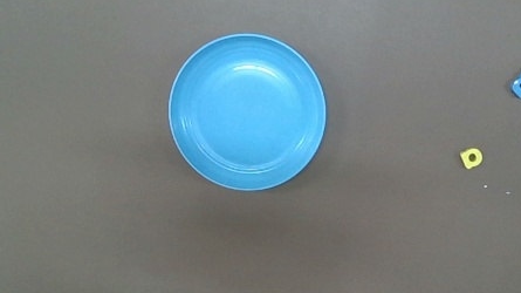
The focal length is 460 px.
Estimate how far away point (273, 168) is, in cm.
59.4
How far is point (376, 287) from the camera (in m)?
0.639
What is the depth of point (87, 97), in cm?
59.2
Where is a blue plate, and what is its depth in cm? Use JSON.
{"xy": [246, 101], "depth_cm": 58.2}
